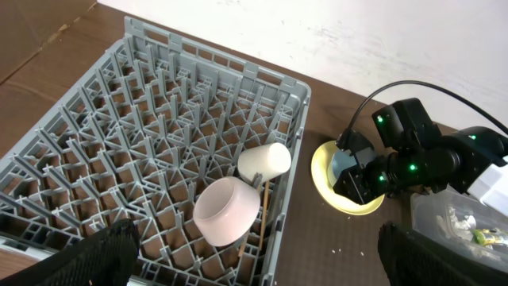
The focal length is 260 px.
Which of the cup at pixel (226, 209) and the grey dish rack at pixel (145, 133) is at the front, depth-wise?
the cup
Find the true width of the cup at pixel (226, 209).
4.2 inches
